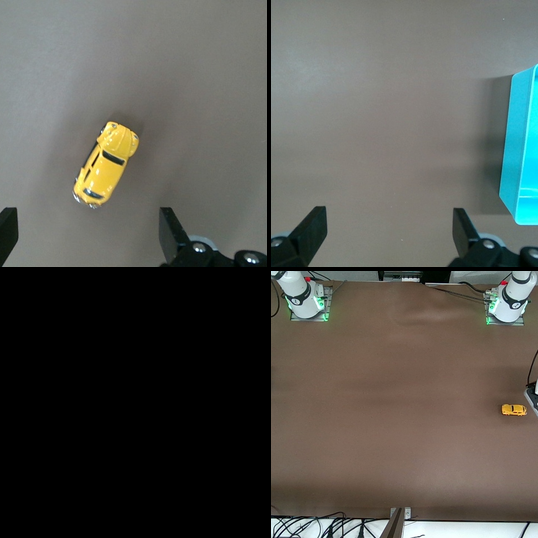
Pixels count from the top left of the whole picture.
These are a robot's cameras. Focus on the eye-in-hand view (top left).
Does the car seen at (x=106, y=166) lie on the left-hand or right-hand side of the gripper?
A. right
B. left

A. right

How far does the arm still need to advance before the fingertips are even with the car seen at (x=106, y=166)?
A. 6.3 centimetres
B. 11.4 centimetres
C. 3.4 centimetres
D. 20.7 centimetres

B. 11.4 centimetres

